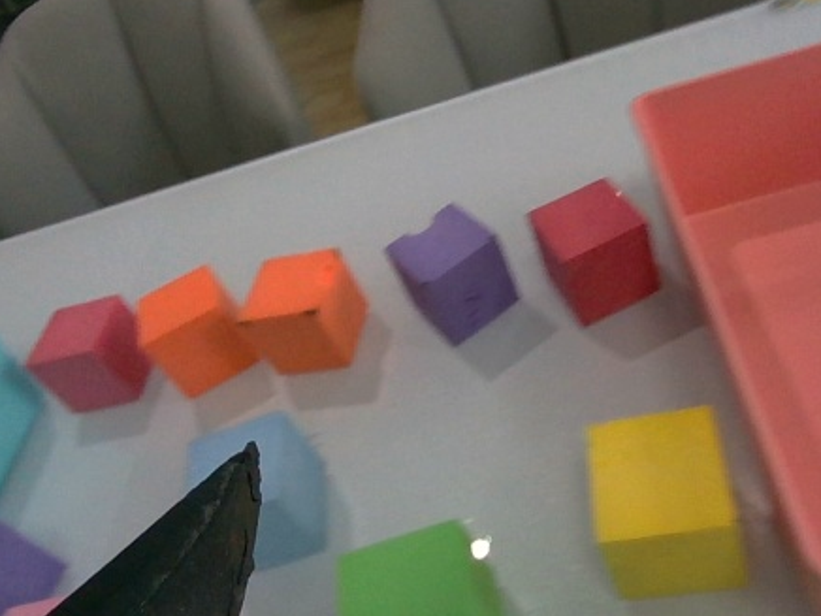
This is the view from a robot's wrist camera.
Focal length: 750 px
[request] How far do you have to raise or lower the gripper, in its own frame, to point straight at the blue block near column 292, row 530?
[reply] 251 mm down.
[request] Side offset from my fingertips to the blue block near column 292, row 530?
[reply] 112 mm left.
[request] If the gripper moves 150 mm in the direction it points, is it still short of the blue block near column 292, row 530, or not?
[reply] Yep.
